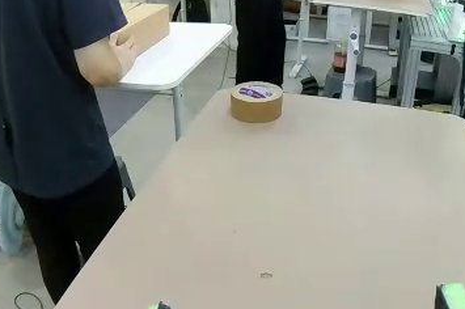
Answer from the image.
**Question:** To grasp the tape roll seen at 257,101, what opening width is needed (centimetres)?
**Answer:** About 10.8 centimetres.

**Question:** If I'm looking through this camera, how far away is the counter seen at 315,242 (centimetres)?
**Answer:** About 66.3 centimetres from the camera.

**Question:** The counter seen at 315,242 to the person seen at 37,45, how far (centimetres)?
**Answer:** Roughly 63.2 centimetres in a straight line.

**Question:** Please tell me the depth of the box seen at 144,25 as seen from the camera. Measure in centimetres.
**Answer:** About 134.0 centimetres from the camera.

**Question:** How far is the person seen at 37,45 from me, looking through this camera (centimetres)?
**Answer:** Depth: 81.5 centimetres.

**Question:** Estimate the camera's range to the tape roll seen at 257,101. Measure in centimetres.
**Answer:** 94.9 centimetres or so.

